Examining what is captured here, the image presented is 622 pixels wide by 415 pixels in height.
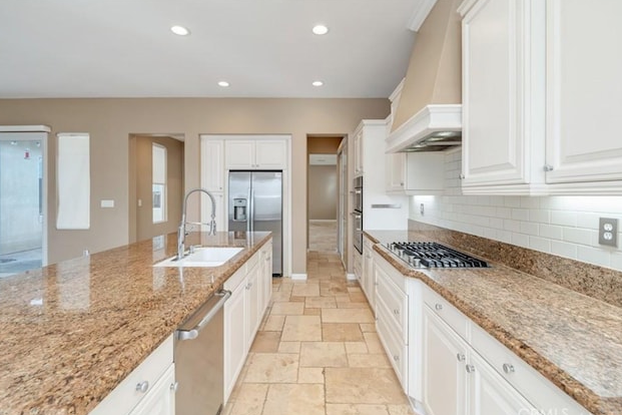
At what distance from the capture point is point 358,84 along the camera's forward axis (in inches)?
160

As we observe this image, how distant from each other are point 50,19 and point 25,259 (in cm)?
400

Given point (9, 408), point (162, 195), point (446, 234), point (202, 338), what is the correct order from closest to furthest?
point (9, 408), point (202, 338), point (446, 234), point (162, 195)

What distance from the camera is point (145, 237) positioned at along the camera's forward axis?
5.74 meters

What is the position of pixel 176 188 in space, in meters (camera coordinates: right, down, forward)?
(-3.18, -0.44, 7.03)

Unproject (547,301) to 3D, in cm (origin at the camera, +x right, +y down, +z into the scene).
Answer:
(94, 37, 118)

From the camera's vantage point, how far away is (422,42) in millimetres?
2382

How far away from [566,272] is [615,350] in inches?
25.3

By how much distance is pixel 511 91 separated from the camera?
1.27 m

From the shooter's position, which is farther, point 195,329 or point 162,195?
point 162,195

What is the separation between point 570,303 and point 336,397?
1411mm

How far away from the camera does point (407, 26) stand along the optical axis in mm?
2673

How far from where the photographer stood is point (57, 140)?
4.70m

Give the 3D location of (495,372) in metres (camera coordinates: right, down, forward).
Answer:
(0.62, 0.56, 0.99)

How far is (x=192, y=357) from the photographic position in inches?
47.0

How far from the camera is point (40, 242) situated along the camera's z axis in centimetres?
478

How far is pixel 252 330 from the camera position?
237cm

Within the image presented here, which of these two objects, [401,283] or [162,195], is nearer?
[401,283]

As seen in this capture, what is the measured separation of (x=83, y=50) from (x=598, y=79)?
14.1 feet

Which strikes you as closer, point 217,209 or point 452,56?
point 452,56

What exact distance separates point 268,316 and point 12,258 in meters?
4.59

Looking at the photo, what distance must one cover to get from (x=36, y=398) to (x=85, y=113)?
5.45 meters

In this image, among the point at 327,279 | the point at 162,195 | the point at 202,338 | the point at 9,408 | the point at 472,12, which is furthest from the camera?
the point at 162,195
